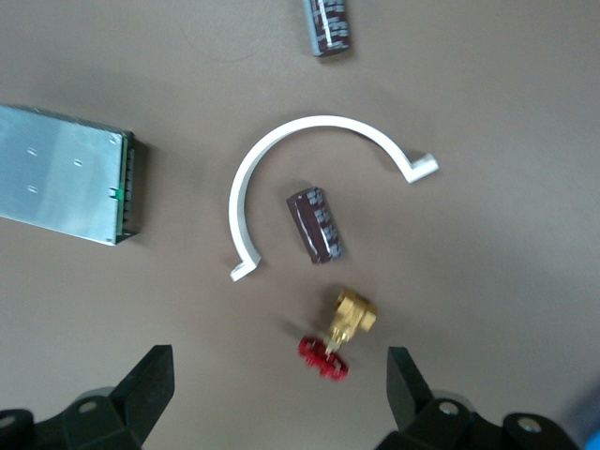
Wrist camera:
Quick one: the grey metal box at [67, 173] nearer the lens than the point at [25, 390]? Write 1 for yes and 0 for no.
1

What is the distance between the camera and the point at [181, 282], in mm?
360 mm.

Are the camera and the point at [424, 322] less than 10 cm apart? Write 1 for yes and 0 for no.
0

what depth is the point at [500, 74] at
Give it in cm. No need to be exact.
28 cm.

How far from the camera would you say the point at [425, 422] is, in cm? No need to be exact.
10 cm.

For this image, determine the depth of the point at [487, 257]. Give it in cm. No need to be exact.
32 cm.

